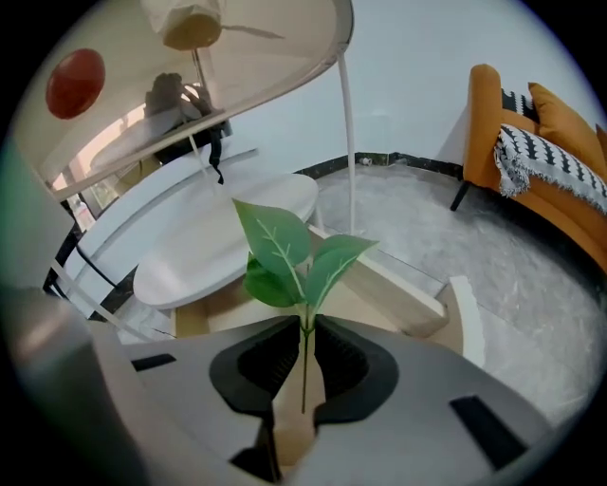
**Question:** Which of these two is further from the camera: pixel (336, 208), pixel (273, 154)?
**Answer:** Looks like pixel (273, 154).

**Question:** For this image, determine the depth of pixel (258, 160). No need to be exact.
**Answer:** The depth is 67 cm.

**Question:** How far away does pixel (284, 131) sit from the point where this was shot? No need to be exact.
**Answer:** 67 cm.

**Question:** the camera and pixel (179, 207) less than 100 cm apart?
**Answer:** Yes

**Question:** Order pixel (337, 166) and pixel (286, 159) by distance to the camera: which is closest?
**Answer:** Pixel (286, 159) is the nearer one.

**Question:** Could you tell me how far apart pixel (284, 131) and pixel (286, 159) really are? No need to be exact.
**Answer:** They're about 16 cm apart.

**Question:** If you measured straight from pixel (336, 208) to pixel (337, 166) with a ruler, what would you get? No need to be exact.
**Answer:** It's about 65 cm.

